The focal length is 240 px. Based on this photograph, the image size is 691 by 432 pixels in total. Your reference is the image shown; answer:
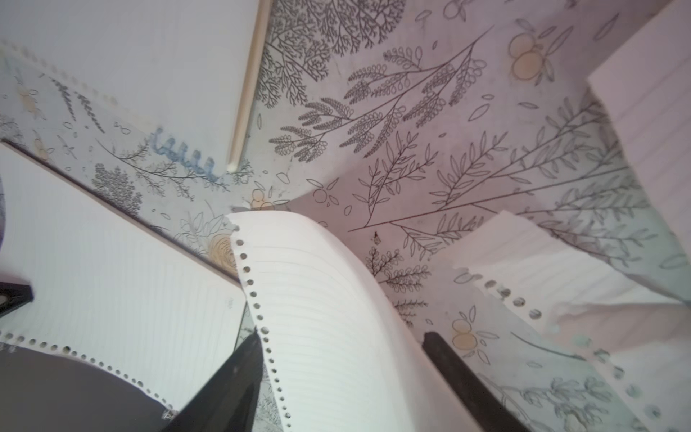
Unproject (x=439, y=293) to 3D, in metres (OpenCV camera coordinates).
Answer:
(0.055, 0.043, 0.135)

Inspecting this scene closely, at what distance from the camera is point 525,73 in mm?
95

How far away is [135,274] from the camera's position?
7.20 inches

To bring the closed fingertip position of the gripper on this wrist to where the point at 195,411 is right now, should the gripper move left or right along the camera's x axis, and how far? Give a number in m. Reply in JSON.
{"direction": "left", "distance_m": 0.037}

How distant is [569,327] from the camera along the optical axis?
12.0cm

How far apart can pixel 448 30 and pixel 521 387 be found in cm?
17.9

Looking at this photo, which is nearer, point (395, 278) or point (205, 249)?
point (395, 278)

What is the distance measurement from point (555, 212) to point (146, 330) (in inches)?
11.62

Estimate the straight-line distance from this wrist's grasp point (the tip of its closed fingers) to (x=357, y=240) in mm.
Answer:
54

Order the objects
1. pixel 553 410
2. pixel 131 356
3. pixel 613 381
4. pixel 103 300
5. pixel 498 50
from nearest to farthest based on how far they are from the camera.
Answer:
pixel 498 50 → pixel 613 381 → pixel 553 410 → pixel 103 300 → pixel 131 356

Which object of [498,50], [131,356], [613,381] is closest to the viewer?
[498,50]

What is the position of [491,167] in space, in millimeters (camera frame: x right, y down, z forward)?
(67, -18, 108)

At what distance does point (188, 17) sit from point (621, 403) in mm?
281

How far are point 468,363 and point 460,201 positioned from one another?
0.314 ft

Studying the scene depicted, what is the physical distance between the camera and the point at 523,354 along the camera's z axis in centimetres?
13.4

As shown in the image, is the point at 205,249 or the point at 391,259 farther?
the point at 205,249

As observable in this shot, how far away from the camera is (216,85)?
120 mm

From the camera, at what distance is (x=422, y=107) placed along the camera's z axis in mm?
107

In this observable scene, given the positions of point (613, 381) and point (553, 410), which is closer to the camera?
point (613, 381)

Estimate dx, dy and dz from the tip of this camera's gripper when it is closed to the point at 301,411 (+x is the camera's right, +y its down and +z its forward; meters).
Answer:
(-0.029, 0.085, 0.081)

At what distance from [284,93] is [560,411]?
0.221m

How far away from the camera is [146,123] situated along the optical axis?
135 mm

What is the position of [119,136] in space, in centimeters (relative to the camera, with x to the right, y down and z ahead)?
(-13.1, -4.1, 14.2)

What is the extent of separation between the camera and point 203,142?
0.437ft

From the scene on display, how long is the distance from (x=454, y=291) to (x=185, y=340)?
0.211 meters

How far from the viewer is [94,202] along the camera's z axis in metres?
0.165

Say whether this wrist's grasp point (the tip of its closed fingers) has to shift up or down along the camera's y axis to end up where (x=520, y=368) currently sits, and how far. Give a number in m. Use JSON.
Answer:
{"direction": "down", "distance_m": 0.032}
